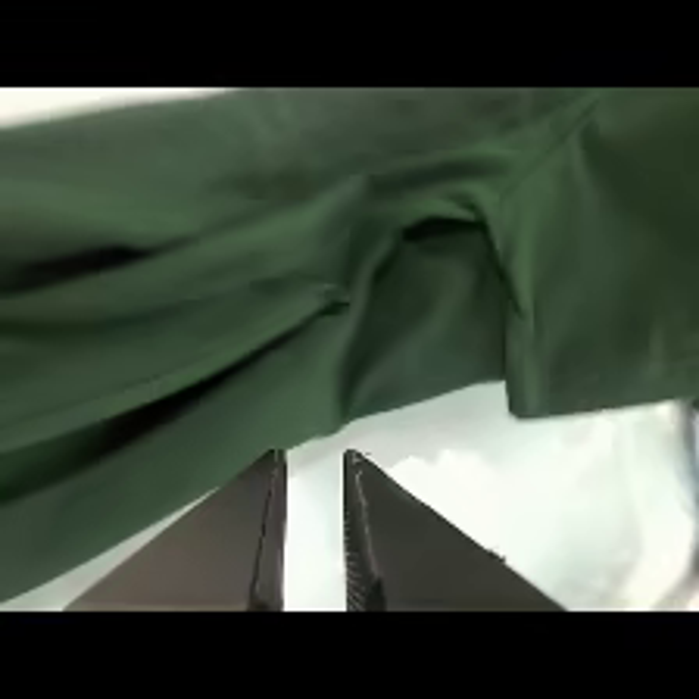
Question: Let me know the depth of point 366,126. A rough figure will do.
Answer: 34 cm.

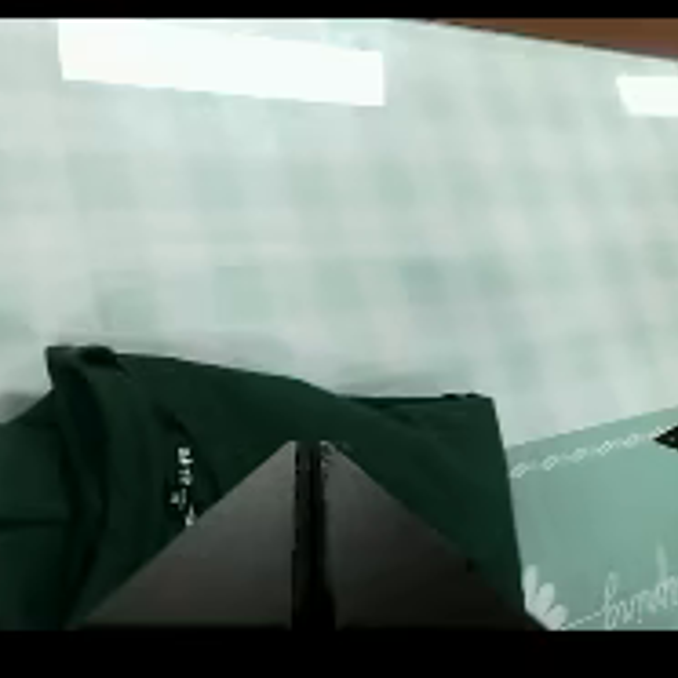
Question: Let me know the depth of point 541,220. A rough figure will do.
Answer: 76 cm.

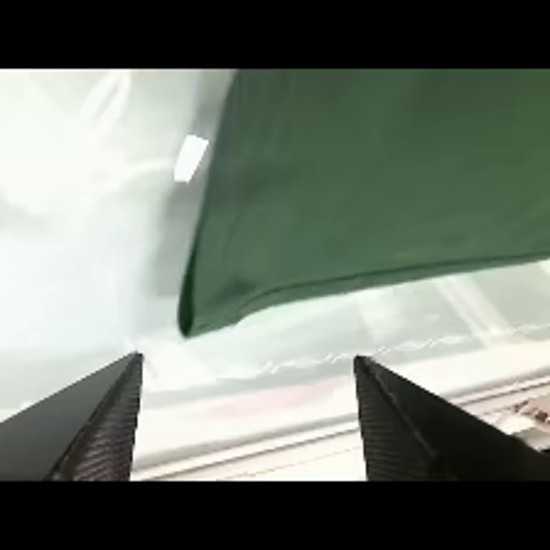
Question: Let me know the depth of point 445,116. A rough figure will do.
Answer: 21 cm.

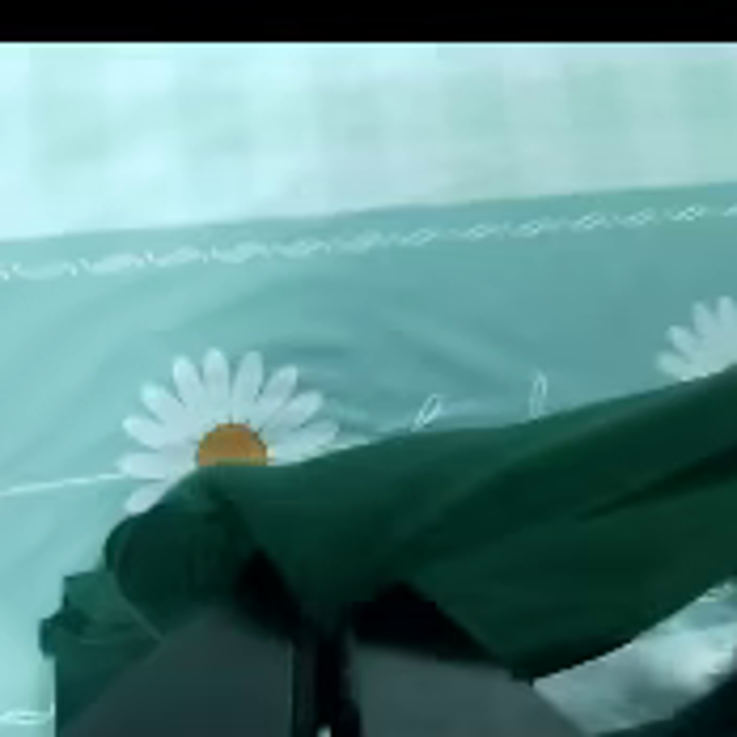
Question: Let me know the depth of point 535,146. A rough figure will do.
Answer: 60 cm.

